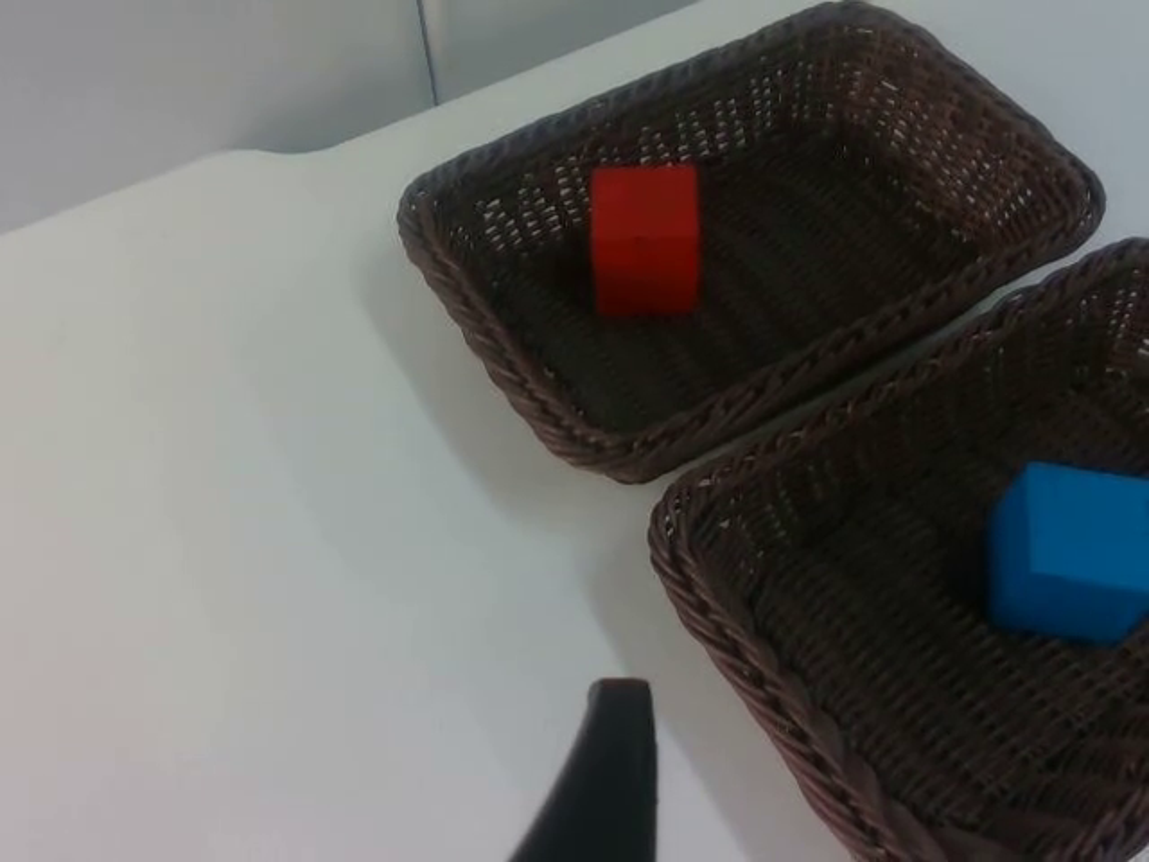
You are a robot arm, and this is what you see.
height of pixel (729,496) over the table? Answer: about 5.6 cm
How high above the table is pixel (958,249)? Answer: about 1.7 cm
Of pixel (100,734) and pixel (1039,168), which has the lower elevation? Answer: pixel (100,734)
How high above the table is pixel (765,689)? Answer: about 6.2 cm
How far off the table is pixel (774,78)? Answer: about 5.3 cm
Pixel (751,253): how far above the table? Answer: about 1.7 cm
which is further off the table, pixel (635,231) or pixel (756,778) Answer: pixel (635,231)
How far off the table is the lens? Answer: about 43.4 cm
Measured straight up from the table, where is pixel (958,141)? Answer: about 4.9 cm
